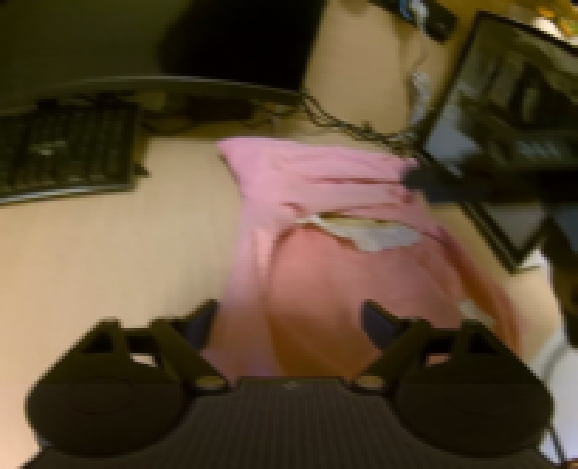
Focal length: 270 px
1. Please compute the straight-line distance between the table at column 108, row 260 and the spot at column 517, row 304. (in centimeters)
about 52.0 cm
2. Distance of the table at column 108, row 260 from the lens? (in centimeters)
about 18.4 cm
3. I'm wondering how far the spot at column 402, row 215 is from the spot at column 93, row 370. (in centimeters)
about 33.0 cm
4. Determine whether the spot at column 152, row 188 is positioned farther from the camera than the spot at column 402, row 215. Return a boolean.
false
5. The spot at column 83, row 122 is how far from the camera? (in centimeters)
about 21.9 cm
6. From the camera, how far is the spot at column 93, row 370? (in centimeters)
about 5.3 cm
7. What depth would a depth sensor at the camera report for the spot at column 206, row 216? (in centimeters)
about 25.3 cm
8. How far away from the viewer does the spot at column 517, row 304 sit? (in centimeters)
about 30.3 cm
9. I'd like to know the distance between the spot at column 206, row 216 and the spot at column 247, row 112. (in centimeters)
about 26.1 cm
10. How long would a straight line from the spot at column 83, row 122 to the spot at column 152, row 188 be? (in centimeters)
about 12.6 cm
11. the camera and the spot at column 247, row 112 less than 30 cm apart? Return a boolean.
false
